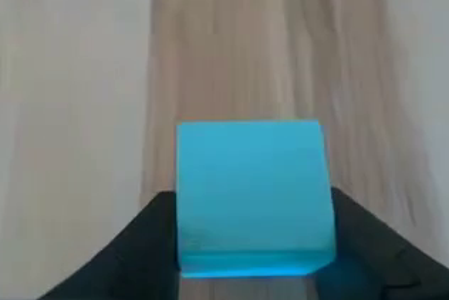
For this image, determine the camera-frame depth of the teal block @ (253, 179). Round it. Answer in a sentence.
The depth of the teal block @ (253, 179) is 9 cm.

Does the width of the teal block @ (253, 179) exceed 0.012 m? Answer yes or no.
yes

